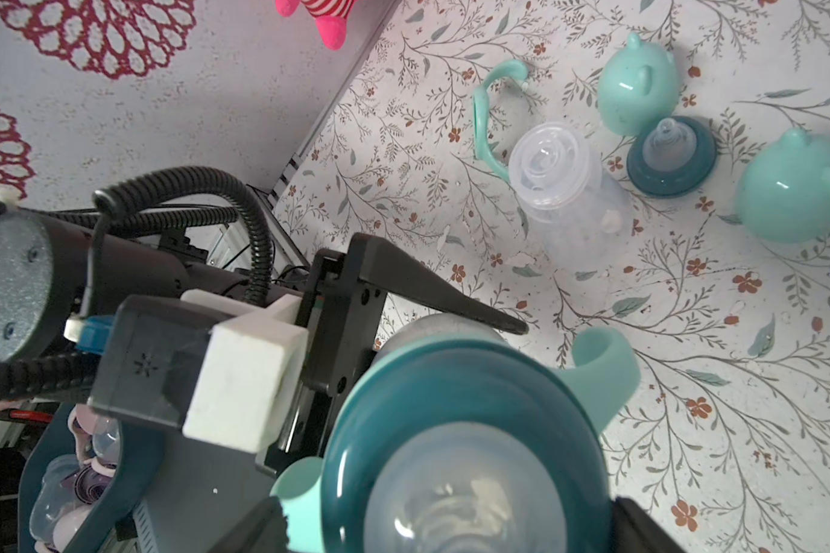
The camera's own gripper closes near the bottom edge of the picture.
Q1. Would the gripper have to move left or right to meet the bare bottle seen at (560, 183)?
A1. right

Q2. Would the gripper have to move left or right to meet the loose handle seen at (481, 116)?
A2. right

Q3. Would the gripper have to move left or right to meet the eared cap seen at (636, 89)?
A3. right

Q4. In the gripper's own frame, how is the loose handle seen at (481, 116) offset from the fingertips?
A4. right: 3cm, up: 6cm, forward: 37cm

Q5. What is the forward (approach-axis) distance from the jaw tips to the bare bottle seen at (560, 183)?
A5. 19cm

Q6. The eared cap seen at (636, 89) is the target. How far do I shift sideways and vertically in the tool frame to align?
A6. right: 16cm, up: 8cm

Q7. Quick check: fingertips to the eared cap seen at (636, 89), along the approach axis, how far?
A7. 31cm

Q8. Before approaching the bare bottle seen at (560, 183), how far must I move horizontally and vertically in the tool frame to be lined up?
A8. right: 7cm, up: 3cm

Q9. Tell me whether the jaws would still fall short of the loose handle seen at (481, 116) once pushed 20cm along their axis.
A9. yes

